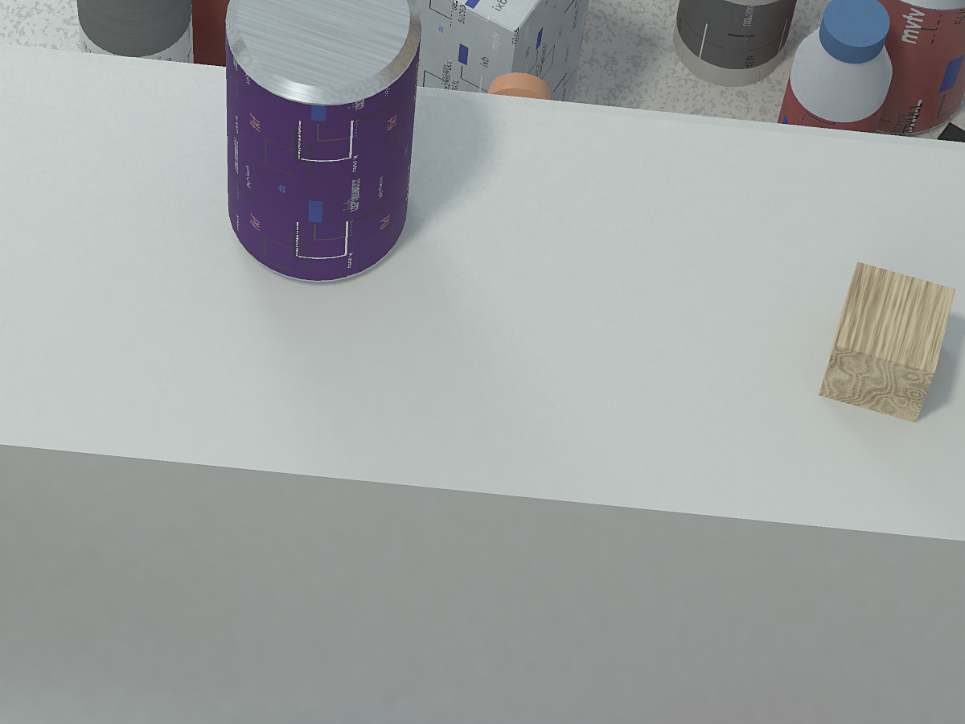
Question: Which one's nearer, the point at (478, 32) or the can at (320, 130)?
Answer: The can at (320, 130).

Question: Tell me how far into the scene the block at (887, 342) sits, measured from the camera. Round it. Say it as you would aloud.
Answer: One hundred nine centimetres.

Question: is the point at (842, 370) more distant from the lens than the point at (872, 17)
True or false?
Answer: False.

